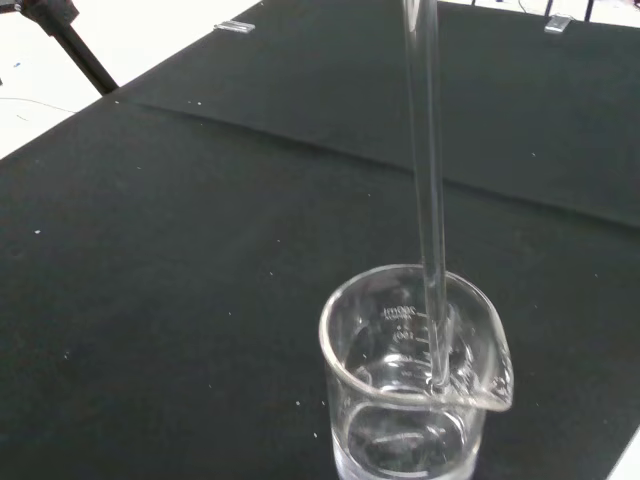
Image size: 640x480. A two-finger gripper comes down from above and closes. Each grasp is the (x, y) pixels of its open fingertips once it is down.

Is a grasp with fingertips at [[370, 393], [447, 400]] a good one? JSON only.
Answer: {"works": false, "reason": "too_narrow"}

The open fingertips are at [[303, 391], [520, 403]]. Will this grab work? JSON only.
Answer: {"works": true}

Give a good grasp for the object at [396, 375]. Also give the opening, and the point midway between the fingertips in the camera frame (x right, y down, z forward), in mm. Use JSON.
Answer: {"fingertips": [[297, 366], [527, 383]], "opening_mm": 90, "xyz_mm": [34, 53, 244]}

